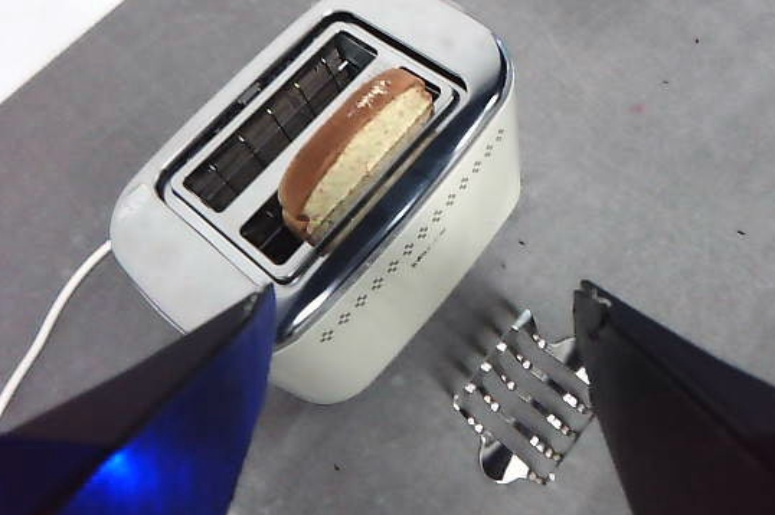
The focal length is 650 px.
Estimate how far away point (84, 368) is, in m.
0.543
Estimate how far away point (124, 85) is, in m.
0.681
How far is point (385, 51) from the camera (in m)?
0.415
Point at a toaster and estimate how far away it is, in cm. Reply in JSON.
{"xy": [202, 240], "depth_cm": 36.8}
